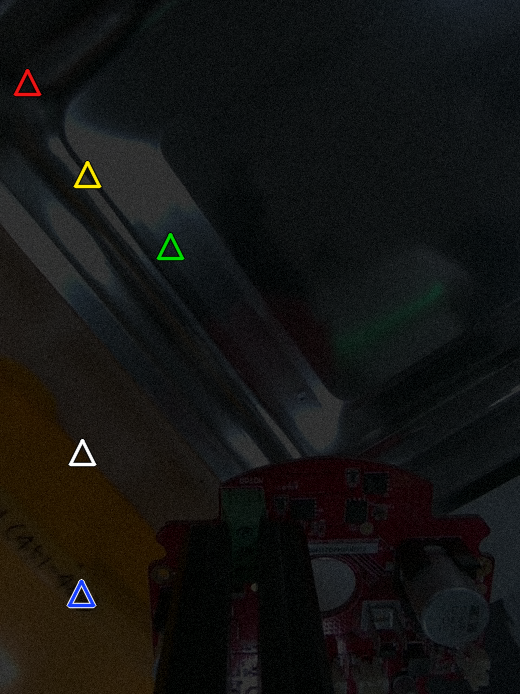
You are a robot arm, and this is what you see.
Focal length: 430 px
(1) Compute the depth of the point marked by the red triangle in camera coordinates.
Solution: 0.151 m.
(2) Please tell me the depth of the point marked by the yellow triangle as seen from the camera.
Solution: 0.169 m.
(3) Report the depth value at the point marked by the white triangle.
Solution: 0.211 m.
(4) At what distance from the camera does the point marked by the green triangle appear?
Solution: 0.179 m.
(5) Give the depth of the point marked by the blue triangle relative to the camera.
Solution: 0.153 m.
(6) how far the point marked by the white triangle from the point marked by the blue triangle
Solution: 0.071 m.
